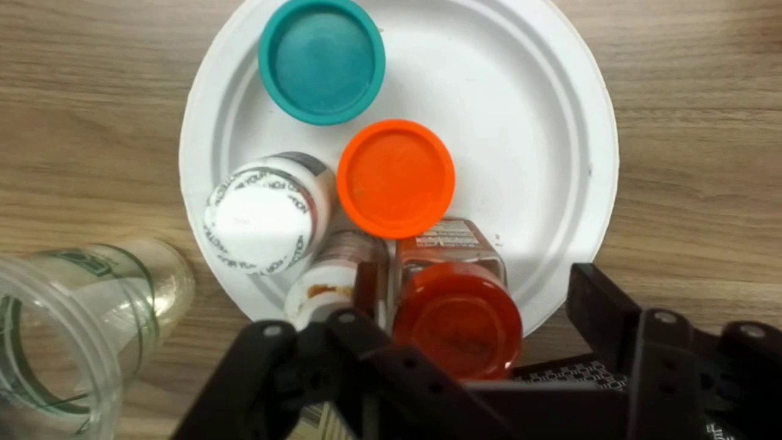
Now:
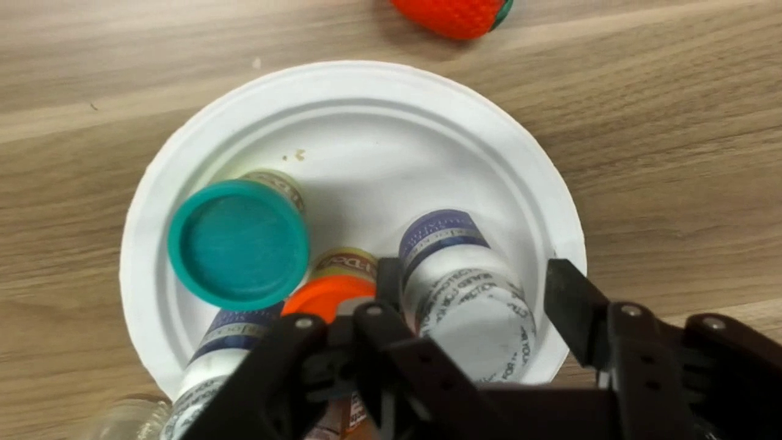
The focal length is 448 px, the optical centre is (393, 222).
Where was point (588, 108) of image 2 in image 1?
[641, 52]
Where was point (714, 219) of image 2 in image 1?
[735, 188]
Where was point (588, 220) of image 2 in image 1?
[620, 160]
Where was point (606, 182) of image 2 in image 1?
[644, 127]
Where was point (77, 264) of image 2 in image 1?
[144, 90]
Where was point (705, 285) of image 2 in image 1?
[716, 253]
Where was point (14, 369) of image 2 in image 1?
[49, 183]
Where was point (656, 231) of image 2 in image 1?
[680, 187]
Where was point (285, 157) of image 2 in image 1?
hidden
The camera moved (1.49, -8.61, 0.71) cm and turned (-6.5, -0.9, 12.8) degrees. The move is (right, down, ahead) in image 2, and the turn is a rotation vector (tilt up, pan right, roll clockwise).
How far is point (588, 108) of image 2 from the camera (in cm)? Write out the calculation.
Same point in image 1: (641, 52)
Lens distortion: small
Without the rotation = (641, 52) rotated by (6.5, 0.9, -12.8) degrees = (612, -67)
Parallax in y = -67 - 108 = -175 px
Pixels from centre = -67 - 222 = -289 px
Depth = (focal length * move down - pixels from centre * move ahead) / parallax = (448 * (-8.61) - (-289) * 0.71) / (-175) = (-3857.28 - (-205.19)) / (-175) = -3652.09 / (-175) = 20.9 cm
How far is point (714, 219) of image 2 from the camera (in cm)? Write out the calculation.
Same point in image 1: (735, 188)
Lens distortion: small
Without the rotation = (735, 188) rotated by (6.5, 0.9, -12.8) degrees = (733, 57)
Parallax in y = 57 - 219 = -162 px
Pixels from centre = 57 - 222 = -165 px
Depth = (focal length * move down - pixels from centre * move ahead) / parallax = (448 * (-8.61) - (-165) * 0.71) / (-162) = (-3857.28 - (-117.15)) / (-162) = -3740.13 / (-162) = 23.1 cm
